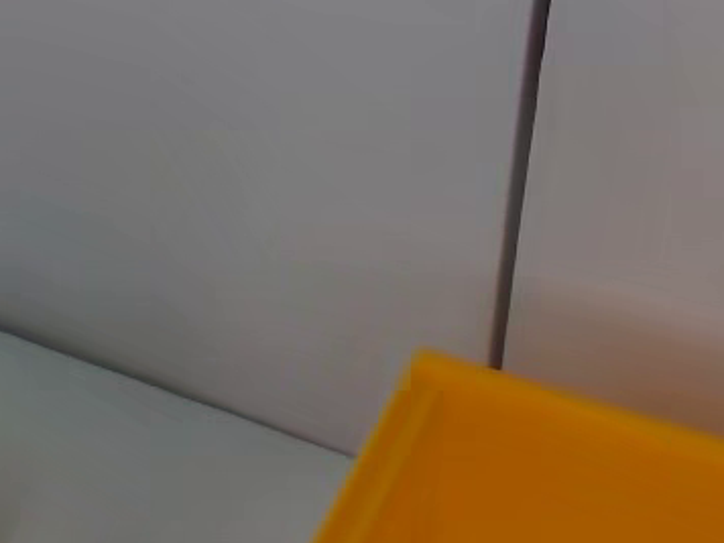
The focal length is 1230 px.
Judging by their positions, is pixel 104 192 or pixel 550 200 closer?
pixel 550 200

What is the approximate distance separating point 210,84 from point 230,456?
156 mm

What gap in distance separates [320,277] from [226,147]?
6.1 cm

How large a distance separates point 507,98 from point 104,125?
6.43 inches

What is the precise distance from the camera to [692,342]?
16.33 inches

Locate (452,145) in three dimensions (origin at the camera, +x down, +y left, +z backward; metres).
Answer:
(-0.042, -0.030, -0.406)

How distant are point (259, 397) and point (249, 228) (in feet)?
0.287

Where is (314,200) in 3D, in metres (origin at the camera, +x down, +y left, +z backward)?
(-0.026, 0.017, -0.444)

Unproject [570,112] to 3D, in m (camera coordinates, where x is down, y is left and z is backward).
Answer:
(-0.049, -0.064, -0.384)

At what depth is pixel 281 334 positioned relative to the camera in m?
0.492

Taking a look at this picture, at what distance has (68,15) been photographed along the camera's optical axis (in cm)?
44.2

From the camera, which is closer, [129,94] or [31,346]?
[129,94]

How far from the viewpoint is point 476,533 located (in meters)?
0.413

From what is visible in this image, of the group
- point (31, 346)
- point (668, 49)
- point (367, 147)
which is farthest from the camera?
point (31, 346)

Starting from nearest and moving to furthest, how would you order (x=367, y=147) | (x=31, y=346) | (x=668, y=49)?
(x=668, y=49) → (x=367, y=147) → (x=31, y=346)

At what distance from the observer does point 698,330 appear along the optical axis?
0.411 metres

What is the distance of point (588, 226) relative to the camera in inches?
15.96

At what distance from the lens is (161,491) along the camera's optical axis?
1.586 ft

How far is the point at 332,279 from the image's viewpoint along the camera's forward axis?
463mm

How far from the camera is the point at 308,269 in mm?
465

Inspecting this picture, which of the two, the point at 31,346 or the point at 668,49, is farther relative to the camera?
the point at 31,346

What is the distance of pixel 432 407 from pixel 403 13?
12.4 centimetres

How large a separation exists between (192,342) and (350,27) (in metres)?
0.177
